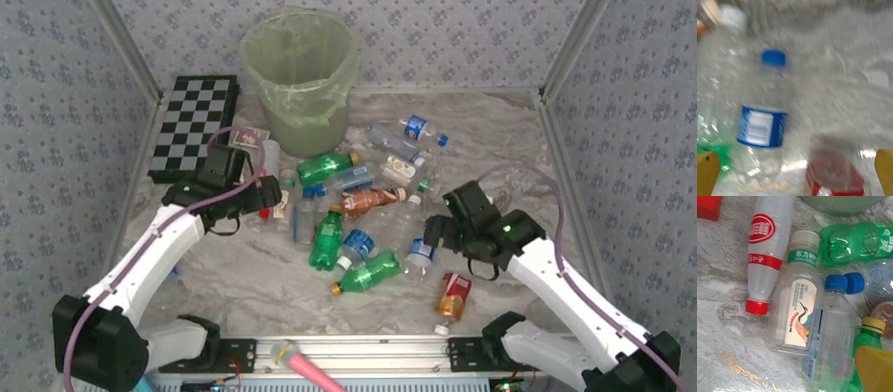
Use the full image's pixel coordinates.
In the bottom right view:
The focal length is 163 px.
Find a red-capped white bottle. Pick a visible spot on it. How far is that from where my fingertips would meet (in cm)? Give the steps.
Where the fingertips would meet: pixel (773, 356), depth ≈ 9.3 cm
Red-capped white bottle: pixel (762, 249), depth ≈ 19.7 cm
Forward = object depth - fingertip depth = 19.7 - 9.3 = 10.4 cm
Right of the fingertips ≈ -1.2 cm
Down from the fingertips ≈ -9.0 cm
Straight-line distance = √(forward² + right² + down²) = √(10.4² + (-1.2)² + (-9.0)²) = 13.8 cm
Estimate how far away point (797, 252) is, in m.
0.212
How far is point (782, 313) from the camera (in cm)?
18.7
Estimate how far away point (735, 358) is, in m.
0.225
